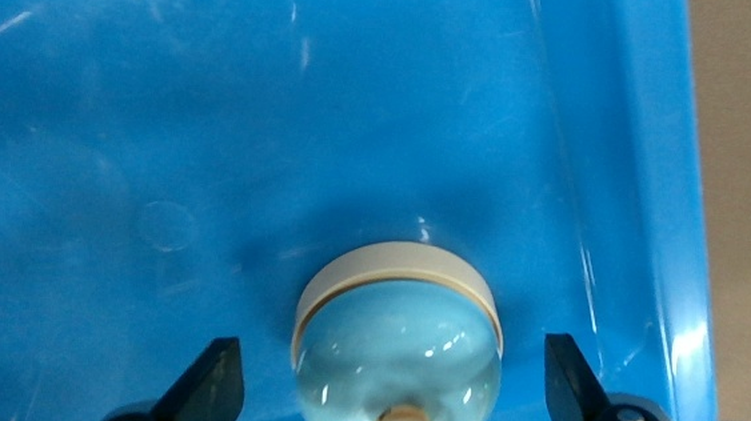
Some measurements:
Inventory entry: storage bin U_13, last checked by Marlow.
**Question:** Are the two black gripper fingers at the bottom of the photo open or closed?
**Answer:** The gripper is open, with its fingers spread apart.

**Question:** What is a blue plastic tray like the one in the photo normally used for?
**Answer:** It is normally used for holding or carrying items.

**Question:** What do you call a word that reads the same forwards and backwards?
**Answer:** A palindrome

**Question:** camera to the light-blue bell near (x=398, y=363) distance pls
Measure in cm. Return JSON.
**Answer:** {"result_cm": 13.1}

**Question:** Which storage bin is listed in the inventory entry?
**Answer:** The storage bin listed is U_13.

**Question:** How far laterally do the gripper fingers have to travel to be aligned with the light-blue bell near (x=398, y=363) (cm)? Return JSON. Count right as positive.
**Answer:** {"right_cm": 0.3}

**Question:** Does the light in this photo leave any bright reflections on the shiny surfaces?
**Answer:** Yes, there are bright reflections on the shiny surfaces.

